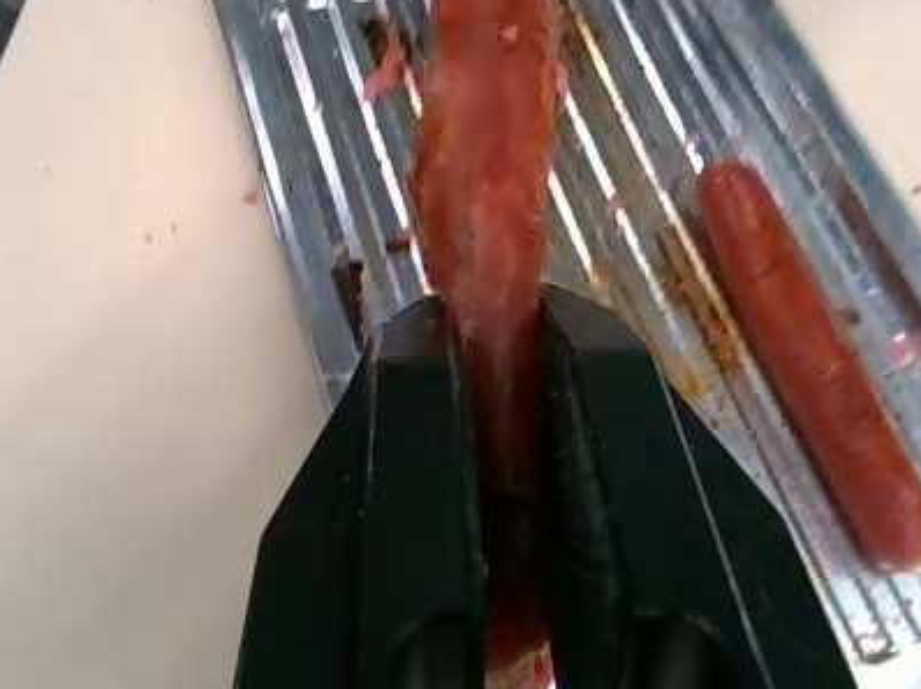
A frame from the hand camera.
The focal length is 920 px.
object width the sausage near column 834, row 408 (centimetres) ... 1.7
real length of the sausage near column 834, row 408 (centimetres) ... 9.1
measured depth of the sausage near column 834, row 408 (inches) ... 7.1
